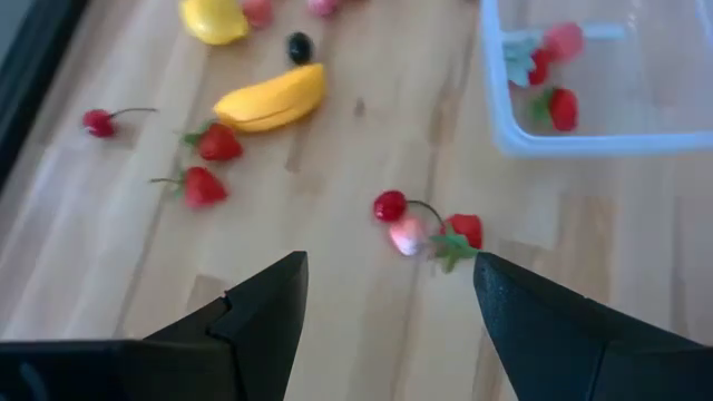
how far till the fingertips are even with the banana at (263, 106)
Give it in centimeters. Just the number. 19.0
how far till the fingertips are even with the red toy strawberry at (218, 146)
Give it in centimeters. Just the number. 18.0
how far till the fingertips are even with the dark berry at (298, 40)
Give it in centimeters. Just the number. 23.3
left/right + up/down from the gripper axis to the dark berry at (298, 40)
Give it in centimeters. 6.3 left, 8.1 up
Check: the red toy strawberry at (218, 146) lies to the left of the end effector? yes
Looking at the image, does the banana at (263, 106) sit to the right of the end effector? no
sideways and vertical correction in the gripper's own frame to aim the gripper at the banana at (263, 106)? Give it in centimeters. 8.5 left, 3.1 up
